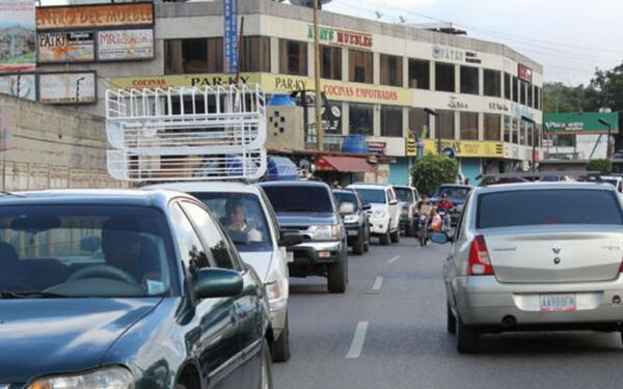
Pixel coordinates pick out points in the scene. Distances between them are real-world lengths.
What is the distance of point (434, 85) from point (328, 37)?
39.3 ft

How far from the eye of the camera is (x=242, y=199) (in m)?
12.9

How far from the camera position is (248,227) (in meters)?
12.7

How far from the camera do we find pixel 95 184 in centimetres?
3306

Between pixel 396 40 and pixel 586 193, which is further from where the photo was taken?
pixel 396 40

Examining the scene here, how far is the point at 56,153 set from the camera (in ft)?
100

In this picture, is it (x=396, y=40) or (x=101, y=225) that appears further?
(x=396, y=40)

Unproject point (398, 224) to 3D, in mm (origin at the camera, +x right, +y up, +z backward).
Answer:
(2888, -1003, -39031)

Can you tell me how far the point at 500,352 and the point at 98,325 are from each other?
7.47 metres

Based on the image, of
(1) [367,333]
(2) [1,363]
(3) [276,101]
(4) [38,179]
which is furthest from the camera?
(3) [276,101]

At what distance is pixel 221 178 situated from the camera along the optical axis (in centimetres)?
1574

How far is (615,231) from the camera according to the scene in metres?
11.2

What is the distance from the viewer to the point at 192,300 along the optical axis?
5.96 metres

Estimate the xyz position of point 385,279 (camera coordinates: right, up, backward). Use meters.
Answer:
(1.41, -1.62, -22.30)

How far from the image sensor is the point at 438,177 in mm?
65875

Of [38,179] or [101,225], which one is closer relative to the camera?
[101,225]

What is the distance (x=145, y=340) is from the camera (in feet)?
16.6

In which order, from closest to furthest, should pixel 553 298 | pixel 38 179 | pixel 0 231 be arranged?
pixel 0 231
pixel 553 298
pixel 38 179

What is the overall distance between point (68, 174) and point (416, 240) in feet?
47.6

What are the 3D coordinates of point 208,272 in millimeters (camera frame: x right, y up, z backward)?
(-539, -406, -6113)

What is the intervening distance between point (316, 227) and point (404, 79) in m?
56.4

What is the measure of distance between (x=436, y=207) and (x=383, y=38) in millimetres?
34130

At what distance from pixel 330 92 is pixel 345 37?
3462mm
